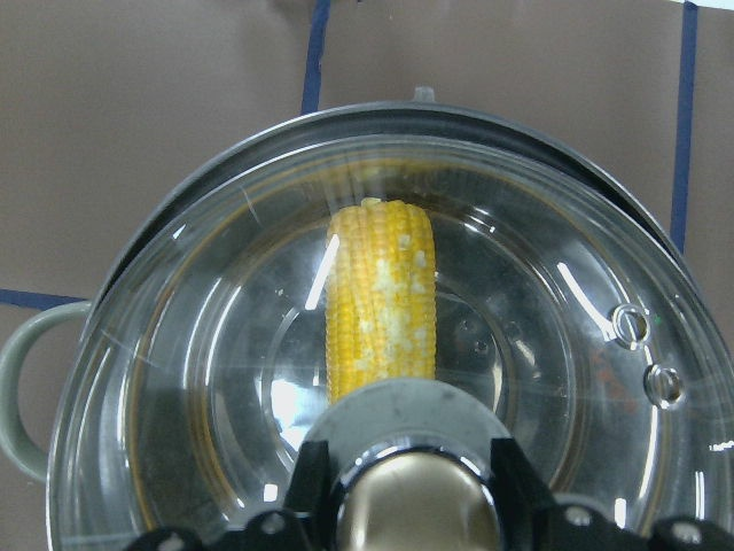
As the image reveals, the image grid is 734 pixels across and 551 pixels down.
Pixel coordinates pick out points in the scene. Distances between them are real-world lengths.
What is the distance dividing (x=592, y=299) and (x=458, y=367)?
0.293 ft

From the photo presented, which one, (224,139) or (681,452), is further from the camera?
(224,139)

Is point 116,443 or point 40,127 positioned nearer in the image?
point 116,443

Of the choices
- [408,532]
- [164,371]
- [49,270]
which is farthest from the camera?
[49,270]

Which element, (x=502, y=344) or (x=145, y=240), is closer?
(x=145, y=240)

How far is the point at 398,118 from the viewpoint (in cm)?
19.8

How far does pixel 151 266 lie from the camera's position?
0.193 metres

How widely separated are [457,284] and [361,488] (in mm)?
167

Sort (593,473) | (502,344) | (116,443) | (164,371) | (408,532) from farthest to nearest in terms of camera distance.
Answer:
(502,344) → (593,473) → (164,371) → (116,443) → (408,532)

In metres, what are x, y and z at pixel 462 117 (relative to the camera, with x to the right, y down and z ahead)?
(0.034, -0.058, 0.195)

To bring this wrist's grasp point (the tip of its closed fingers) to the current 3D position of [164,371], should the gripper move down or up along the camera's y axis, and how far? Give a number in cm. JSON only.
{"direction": "up", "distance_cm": 2.0}

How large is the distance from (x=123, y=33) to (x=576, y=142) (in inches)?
11.69

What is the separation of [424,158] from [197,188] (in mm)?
86

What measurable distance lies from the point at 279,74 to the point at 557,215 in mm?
211

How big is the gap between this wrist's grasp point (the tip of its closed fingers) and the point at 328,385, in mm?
92

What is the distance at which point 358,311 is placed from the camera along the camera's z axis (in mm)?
232

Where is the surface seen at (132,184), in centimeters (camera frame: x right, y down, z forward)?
(-14.7, -5.7, 33.1)

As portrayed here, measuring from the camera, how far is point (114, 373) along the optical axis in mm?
191

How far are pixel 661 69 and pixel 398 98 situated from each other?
0.175 metres

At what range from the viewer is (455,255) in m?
0.263

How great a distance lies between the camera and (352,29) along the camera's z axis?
1.123 feet

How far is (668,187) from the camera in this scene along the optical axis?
1.134 feet

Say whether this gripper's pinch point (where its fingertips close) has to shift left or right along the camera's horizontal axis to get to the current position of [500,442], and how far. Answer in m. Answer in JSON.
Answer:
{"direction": "right", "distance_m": 0.025}

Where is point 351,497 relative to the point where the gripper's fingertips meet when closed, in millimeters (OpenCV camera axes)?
(-16, -4, -31)

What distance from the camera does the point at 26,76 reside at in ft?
1.089

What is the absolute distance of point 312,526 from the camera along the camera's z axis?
118mm

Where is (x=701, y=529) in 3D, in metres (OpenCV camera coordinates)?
(0.063, 0.048, 0.101)
